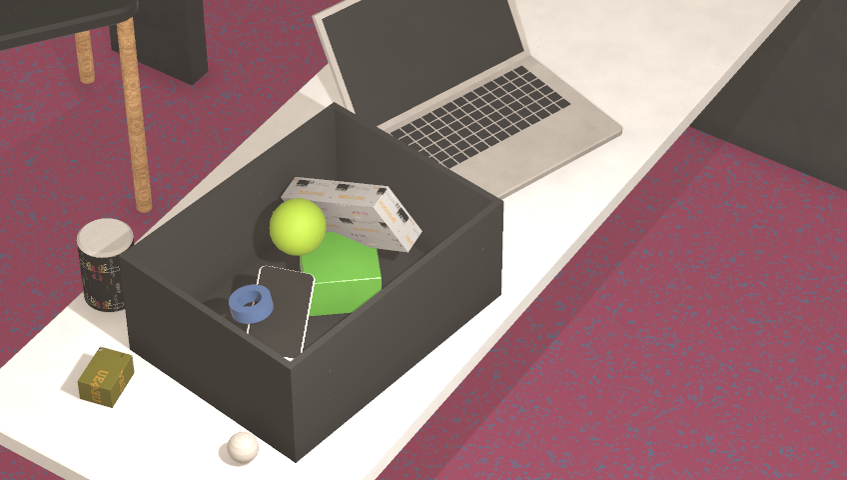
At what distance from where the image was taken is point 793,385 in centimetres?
419.4

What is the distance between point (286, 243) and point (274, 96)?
1439 mm

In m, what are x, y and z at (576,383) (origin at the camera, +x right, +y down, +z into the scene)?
(0.254, 0.237, 4.198)

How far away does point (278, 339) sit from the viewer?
324.0 centimetres

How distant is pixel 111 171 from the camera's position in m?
4.582

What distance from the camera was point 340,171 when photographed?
11.457 feet

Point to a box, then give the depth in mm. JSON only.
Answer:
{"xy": [342, 275], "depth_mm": 3338}

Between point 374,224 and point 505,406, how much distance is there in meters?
0.919

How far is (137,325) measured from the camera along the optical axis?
3.278m

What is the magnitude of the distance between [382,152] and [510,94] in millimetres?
352

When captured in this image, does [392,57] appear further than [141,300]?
Yes

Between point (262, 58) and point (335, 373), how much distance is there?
5.727ft

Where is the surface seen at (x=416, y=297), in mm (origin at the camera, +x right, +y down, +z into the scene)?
(-10, 73, 3224)

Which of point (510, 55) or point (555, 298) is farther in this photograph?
point (555, 298)

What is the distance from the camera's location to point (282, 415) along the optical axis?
314.2 centimetres

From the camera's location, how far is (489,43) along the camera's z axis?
3709mm

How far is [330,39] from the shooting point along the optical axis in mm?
3567

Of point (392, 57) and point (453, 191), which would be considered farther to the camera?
point (392, 57)
